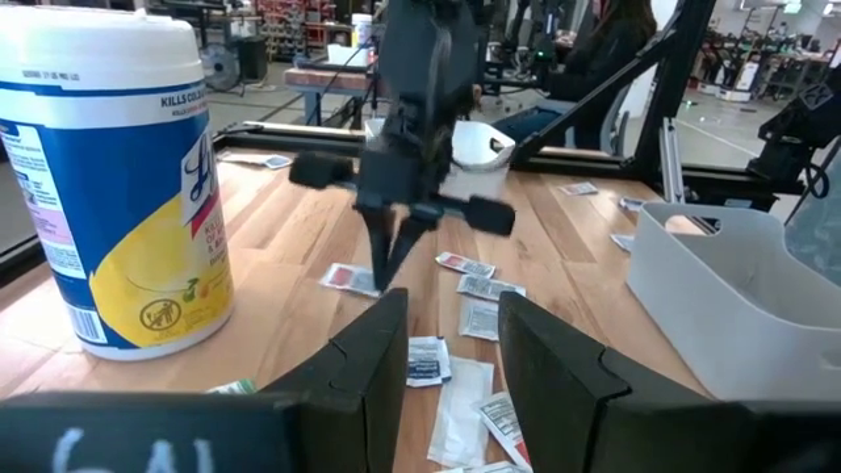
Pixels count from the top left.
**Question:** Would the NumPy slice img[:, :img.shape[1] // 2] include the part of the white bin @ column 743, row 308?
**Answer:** no

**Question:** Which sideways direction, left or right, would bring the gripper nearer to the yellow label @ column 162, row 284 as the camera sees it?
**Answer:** left

